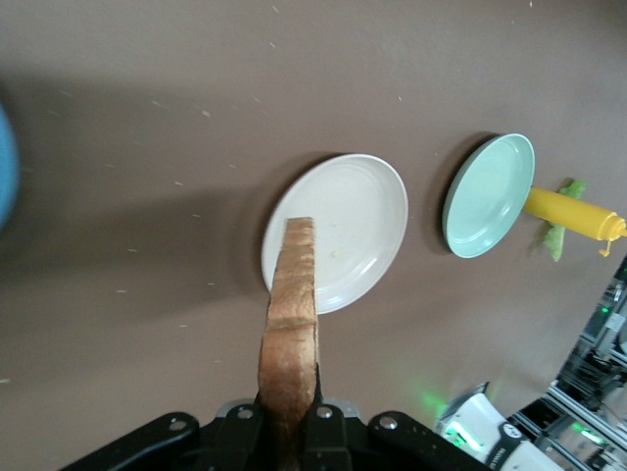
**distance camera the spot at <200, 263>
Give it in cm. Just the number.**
37.7

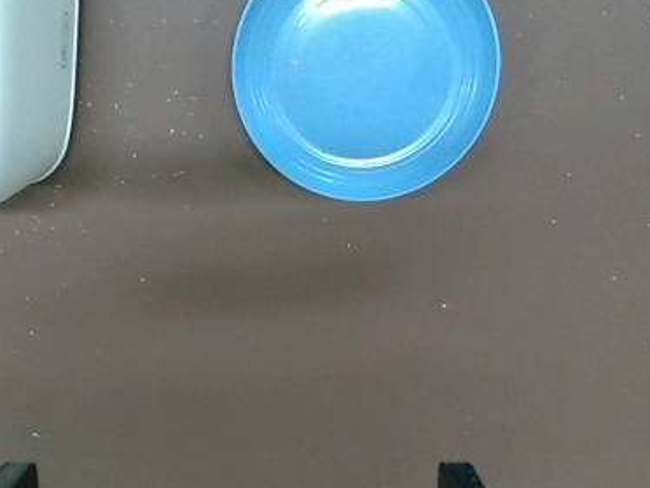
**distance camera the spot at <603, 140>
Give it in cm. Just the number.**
55.7

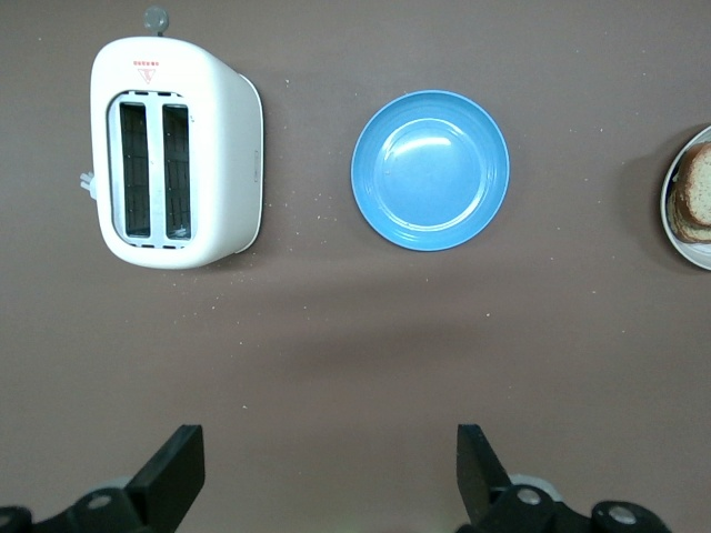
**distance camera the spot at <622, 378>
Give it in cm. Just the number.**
61.3

